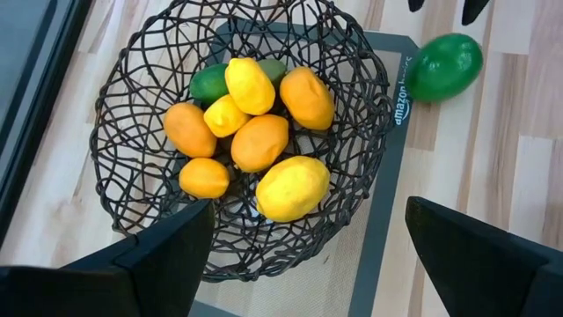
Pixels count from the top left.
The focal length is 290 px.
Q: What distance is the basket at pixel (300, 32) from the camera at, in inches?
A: 15.9 inches
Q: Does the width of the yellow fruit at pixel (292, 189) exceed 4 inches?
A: No
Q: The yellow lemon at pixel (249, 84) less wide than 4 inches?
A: Yes
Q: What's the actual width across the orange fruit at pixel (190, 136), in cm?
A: 5.0 centimetres
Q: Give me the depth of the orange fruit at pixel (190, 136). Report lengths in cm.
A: 34.2 centimetres
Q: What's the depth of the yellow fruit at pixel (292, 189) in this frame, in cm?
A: 29.1 centimetres
